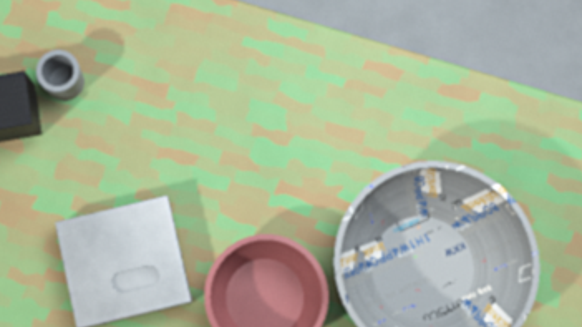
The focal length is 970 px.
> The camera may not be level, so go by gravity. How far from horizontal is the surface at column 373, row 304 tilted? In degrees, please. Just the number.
53
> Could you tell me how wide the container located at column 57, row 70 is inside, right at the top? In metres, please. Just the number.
0.024
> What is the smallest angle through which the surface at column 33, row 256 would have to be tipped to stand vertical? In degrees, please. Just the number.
90
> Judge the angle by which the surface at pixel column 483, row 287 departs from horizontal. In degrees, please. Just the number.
51
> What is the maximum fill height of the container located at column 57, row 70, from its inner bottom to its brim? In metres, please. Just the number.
0.029
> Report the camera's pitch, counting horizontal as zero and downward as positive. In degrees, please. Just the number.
79
